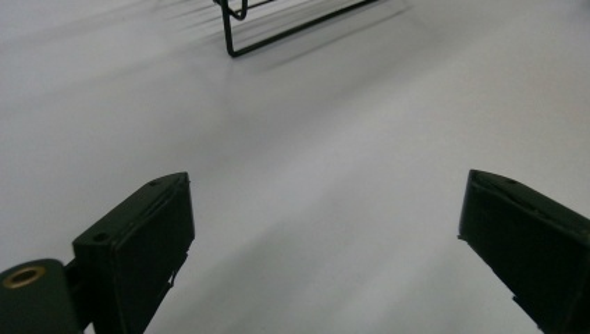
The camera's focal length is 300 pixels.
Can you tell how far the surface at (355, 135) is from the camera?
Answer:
18.6 cm.
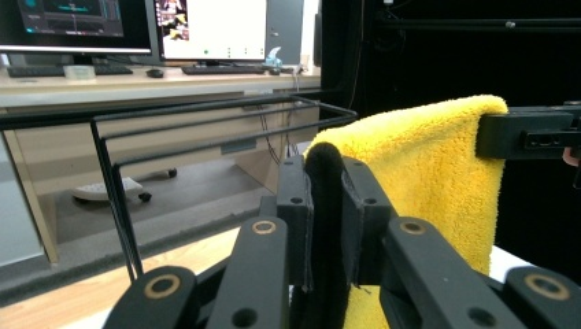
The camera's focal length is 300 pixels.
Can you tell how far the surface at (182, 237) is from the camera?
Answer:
147.5 cm.
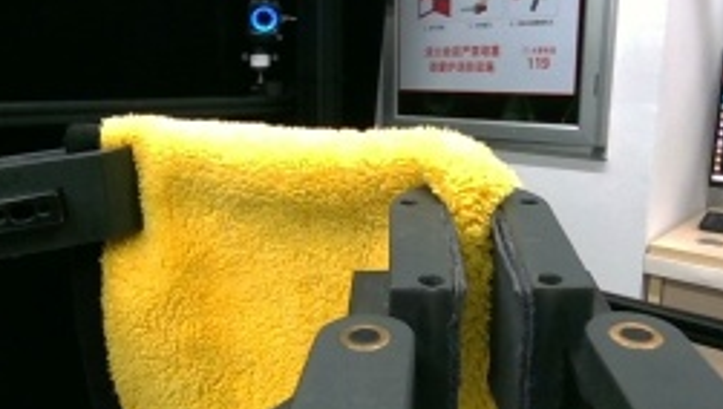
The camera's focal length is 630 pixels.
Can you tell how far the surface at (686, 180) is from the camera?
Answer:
144.1 cm.
